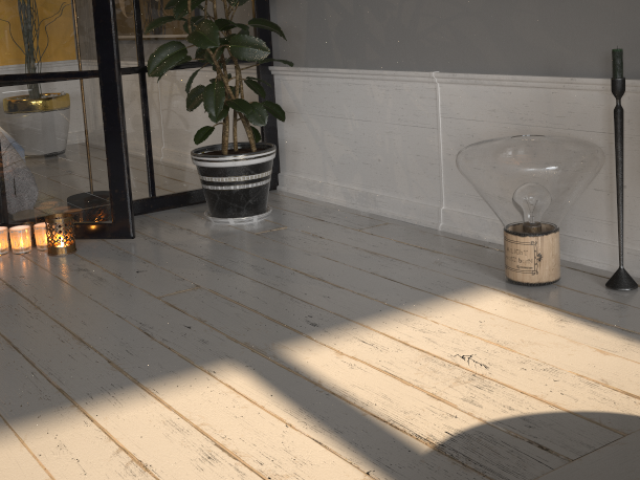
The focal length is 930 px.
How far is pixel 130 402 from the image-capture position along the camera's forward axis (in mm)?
2156

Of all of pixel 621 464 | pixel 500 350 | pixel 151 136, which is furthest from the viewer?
pixel 151 136

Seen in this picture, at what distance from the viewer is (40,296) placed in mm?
2999

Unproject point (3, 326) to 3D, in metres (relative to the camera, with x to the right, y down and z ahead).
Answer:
(-0.92, 0.25, 2.73)

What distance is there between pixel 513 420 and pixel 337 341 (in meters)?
0.62

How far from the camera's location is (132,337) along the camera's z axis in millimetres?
2571

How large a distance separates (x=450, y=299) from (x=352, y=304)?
29cm

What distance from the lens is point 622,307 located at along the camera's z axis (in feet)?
8.45

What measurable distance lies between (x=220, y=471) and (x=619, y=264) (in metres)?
1.44

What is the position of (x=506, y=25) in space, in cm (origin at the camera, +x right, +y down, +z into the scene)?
(63, -72, 307)

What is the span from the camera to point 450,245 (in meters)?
3.30

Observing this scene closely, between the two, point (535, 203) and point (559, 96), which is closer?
point (535, 203)

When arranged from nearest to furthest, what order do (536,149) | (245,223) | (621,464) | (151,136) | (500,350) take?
(621,464) → (500,350) → (536,149) → (245,223) → (151,136)

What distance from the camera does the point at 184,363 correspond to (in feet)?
7.77

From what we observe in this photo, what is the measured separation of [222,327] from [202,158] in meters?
1.28

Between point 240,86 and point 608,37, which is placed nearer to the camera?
point 608,37

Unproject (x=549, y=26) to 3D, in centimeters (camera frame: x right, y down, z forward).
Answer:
(74, -68, 292)

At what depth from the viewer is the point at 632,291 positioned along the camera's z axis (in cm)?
271

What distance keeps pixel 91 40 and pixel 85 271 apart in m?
0.90

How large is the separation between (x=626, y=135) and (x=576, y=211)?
327mm

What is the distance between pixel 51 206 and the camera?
367 cm

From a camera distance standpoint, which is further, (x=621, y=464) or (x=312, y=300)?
(x=312, y=300)

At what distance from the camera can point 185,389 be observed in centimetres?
221
